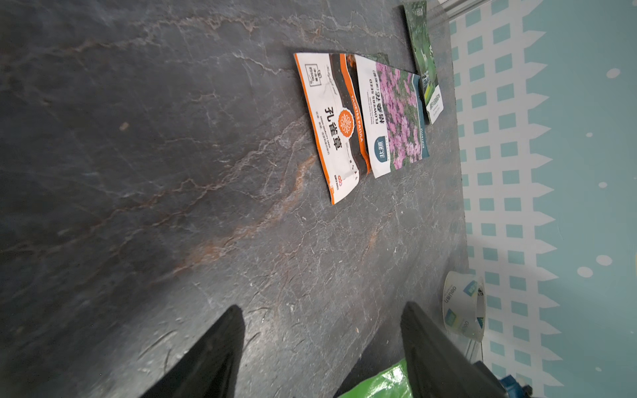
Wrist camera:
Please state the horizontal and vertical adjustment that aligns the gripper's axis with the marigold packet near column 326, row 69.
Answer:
right: 0.004 m, up: 0.090 m
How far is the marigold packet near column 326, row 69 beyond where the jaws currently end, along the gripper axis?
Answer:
about 0.146 m
